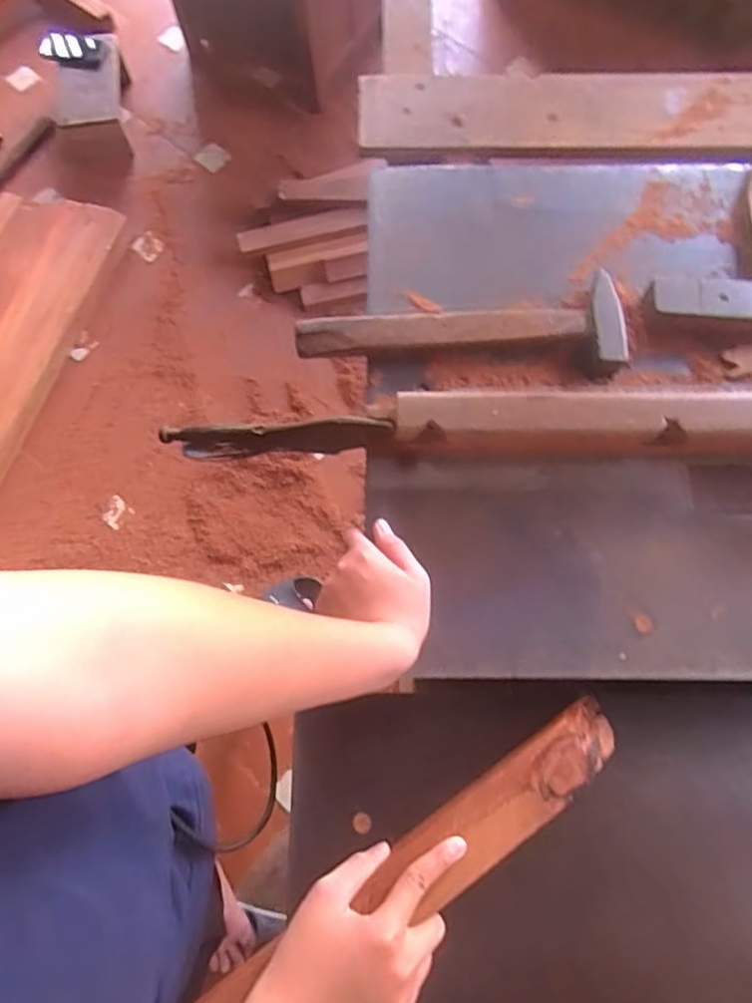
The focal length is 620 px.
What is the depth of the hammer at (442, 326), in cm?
56.8
